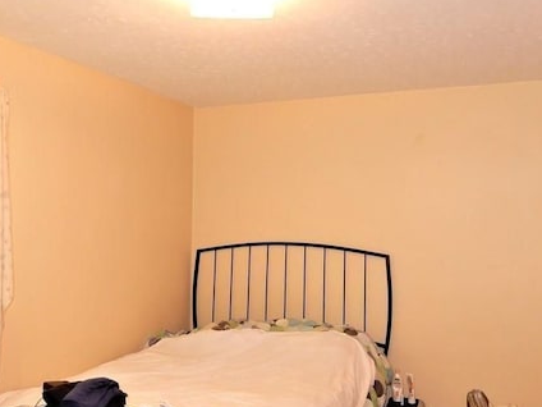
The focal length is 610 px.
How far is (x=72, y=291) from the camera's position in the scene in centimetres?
360

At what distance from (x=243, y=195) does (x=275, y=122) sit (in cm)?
63

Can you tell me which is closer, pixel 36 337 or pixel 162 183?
pixel 36 337

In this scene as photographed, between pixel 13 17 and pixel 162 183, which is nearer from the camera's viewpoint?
pixel 13 17

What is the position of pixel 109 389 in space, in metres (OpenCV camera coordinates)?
(-0.66, 0.76, 2.44)

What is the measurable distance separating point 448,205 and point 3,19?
300cm

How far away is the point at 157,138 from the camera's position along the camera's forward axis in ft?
14.7

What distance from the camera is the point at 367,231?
175 inches

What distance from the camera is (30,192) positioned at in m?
3.29

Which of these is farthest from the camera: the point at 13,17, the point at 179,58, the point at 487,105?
the point at 487,105

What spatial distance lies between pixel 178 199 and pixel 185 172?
9.8 inches

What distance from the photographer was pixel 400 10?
2.72 m

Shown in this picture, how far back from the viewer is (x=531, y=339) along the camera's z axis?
4032mm

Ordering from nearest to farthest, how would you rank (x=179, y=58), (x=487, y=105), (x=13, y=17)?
1. (x=13, y=17)
2. (x=179, y=58)
3. (x=487, y=105)

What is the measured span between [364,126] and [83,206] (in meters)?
2.08

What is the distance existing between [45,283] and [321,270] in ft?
6.68

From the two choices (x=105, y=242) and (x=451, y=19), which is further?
(x=105, y=242)

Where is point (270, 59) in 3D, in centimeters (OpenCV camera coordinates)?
(0, -83, 352)

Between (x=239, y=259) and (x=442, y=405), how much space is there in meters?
1.84

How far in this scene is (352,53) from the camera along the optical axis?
133 inches

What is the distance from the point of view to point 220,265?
4886 millimetres

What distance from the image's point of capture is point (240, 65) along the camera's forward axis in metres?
3.67

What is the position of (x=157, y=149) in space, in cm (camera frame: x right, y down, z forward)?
(-84, -40, 449)
